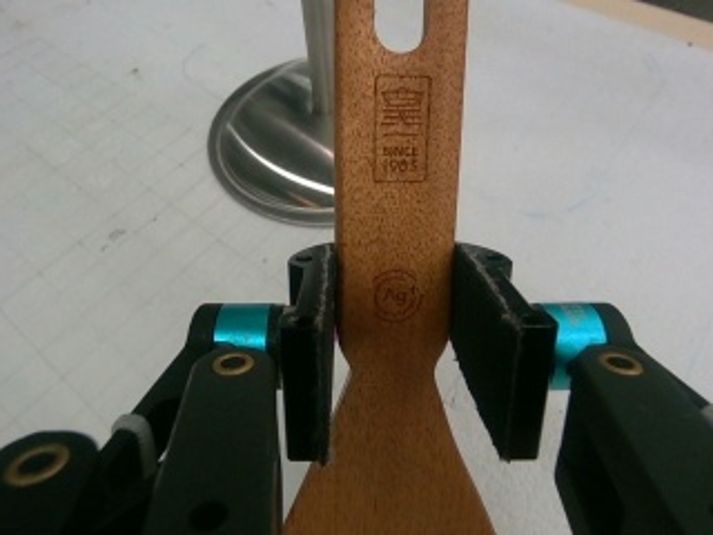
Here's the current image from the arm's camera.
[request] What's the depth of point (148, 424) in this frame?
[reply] Approximately 6.4 cm
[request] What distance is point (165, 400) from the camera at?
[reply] Approximately 6.8 cm
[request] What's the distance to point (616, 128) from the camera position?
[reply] Approximately 28.9 cm
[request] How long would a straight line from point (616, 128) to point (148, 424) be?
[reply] Approximately 30.7 cm
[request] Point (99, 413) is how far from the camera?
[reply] Approximately 20.1 cm
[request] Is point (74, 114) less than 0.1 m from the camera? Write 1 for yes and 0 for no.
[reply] 0
